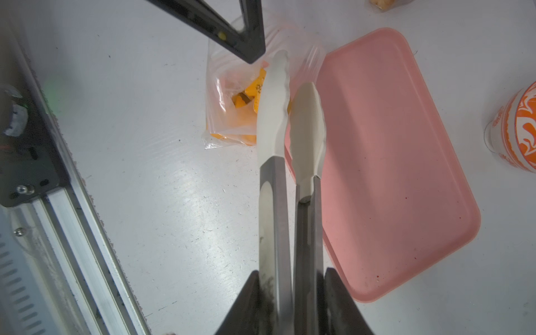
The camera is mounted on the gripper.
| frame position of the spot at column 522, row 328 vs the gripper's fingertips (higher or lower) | lower |
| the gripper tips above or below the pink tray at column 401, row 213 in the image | below |
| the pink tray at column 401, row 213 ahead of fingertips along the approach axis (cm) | 16 |
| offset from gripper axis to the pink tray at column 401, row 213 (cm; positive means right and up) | [+17, -8] |
